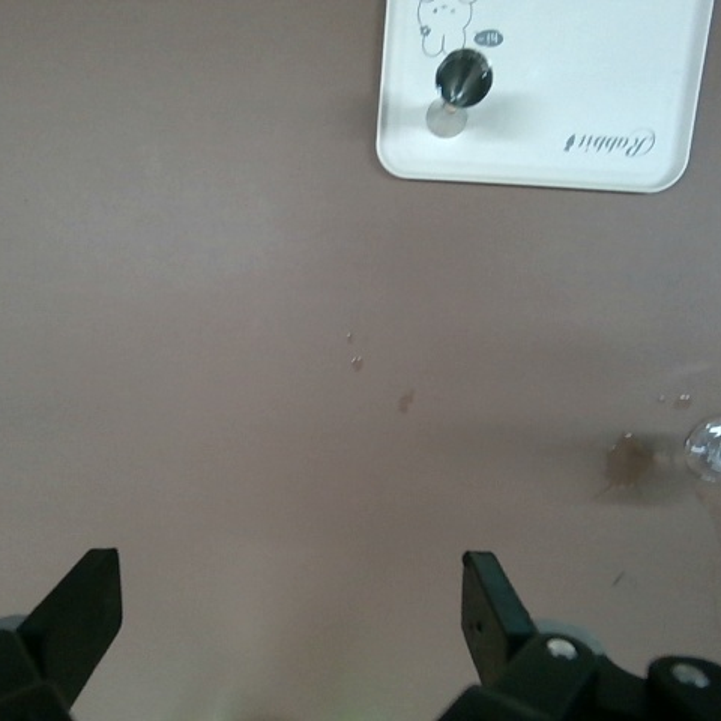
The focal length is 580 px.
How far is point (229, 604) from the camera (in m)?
0.692
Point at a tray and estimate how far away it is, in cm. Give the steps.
Location: (562, 60)
Opposite edges: (379, 83), (697, 97)
Span in pixels = √((697 − 379)² + (97 − 83)²) = 318 px
Actual span ≈ 31.2 cm
Distance from the camera = focal length × actual span ÷ span in pixels = 580 × 31.2 ÷ 318 = 56.9 cm
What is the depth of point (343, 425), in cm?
64.8
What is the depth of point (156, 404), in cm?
66.1
